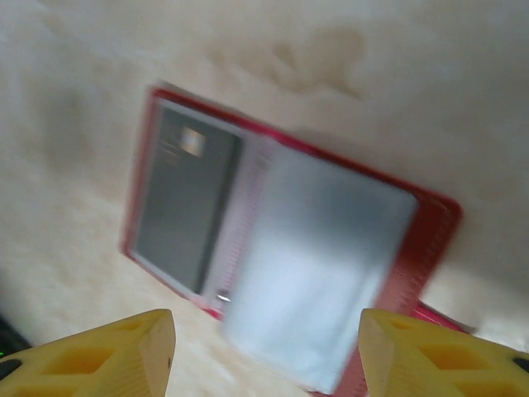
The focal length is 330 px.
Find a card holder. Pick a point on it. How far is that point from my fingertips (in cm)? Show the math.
Where the fingertips would meet: pixel (266, 325), depth: about 9.3 cm
Card holder: pixel (430, 240), depth: about 11.5 cm
Ahead = object depth - fingertip depth = 11.5 - 9.3 = 2.2 cm
Right of the fingertips: about 5.8 cm
Down from the fingertips: about -2.2 cm
Distance = sqrt(ahead^2 + right^2 + down^2) = sqrt(2.2^2 + 5.8^2 + (-2.2)^2) = 6.6 cm
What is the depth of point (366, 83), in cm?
12.1
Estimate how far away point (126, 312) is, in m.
0.224
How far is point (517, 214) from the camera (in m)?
0.102
